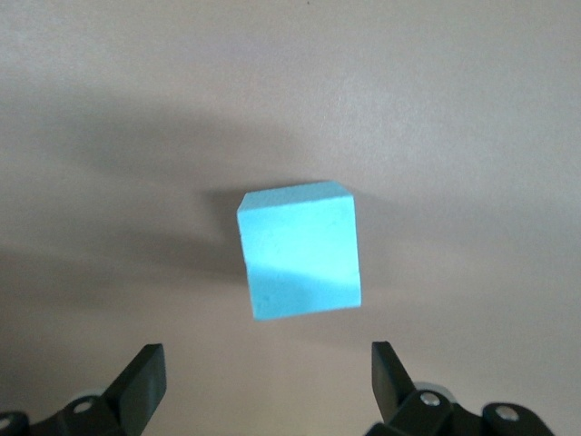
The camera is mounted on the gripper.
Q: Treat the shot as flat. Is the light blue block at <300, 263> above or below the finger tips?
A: above
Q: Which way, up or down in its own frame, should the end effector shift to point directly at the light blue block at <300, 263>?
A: up
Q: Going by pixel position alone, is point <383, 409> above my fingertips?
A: no
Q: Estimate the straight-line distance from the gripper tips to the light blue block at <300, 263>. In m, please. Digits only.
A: 0.042
